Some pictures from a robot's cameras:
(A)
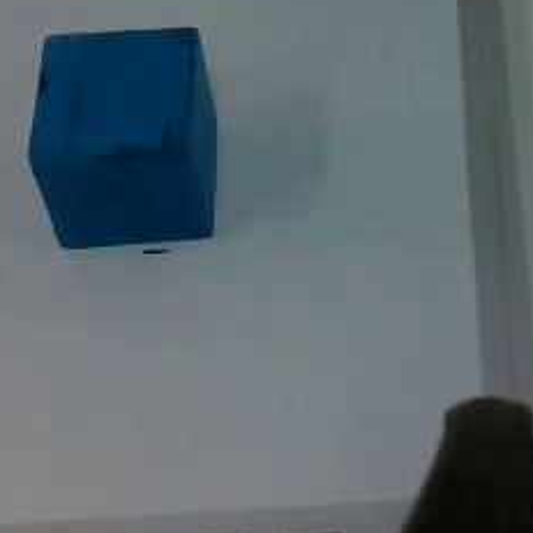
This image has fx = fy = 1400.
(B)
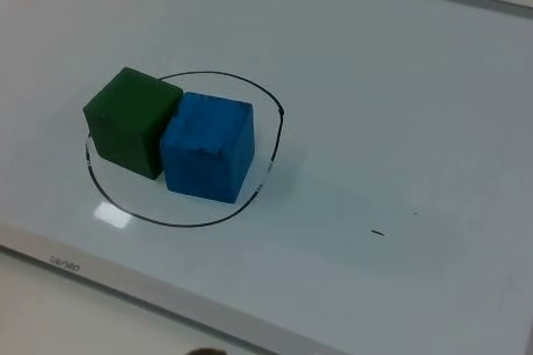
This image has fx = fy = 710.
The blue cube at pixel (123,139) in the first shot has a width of six centimetres.
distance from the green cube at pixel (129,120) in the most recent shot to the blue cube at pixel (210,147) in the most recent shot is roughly six centimetres
